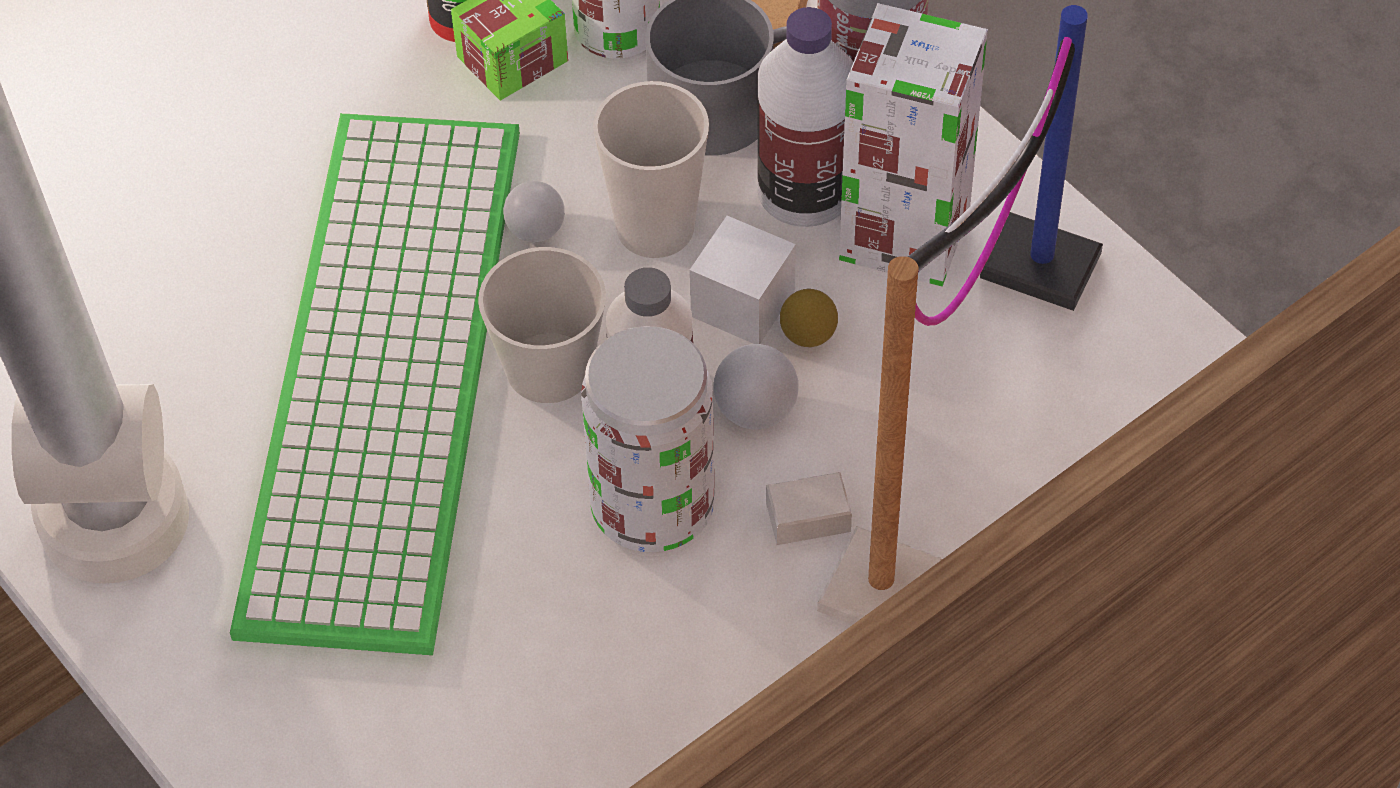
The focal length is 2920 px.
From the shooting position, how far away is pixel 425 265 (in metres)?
2.02

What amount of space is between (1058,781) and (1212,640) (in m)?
0.12

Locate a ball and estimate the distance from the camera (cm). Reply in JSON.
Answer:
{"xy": [808, 317], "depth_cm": 196.5}

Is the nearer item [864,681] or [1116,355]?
[864,681]

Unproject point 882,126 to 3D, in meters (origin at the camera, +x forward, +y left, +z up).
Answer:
(1.906, -0.119, 0.175)

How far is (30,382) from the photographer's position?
1720mm

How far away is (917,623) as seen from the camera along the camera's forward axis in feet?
4.38

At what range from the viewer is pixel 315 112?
2122mm

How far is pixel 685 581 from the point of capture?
1889 mm

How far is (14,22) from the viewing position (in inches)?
85.68

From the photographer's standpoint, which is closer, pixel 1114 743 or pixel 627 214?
pixel 1114 743

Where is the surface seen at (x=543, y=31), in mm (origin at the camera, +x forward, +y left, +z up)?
(2102, 113, 261)

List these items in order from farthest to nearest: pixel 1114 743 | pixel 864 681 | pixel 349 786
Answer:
pixel 349 786
pixel 1114 743
pixel 864 681

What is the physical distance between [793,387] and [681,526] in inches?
4.95

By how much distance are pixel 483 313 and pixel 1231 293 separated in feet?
4.79

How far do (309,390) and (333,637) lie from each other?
0.19 meters

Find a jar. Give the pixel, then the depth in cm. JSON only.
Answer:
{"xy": [649, 438], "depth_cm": 179.4}

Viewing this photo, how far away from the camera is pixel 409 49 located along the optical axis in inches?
84.86

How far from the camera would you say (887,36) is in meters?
1.90
